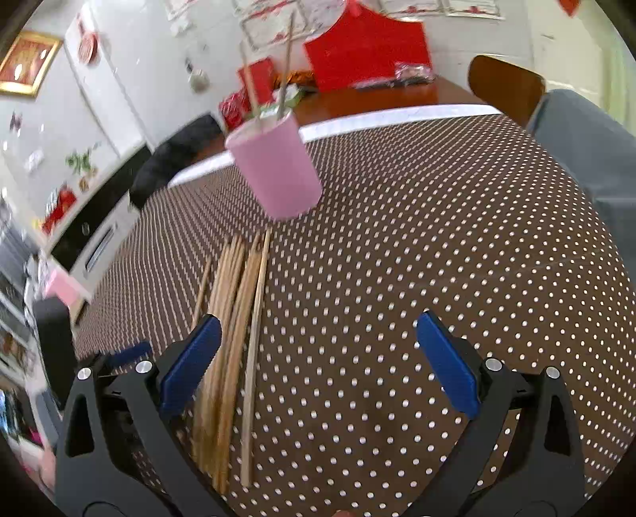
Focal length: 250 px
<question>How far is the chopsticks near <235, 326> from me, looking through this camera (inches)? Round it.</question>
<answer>8 inches</answer>
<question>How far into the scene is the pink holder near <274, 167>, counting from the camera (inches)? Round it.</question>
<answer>10 inches</answer>
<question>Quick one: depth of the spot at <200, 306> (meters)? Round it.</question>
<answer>0.24 meters</answer>
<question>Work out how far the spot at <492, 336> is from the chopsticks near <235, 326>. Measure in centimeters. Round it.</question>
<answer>21 centimeters</answer>
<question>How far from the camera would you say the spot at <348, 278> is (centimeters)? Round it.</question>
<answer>21 centimeters</answer>
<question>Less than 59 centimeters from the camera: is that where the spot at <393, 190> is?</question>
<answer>yes</answer>
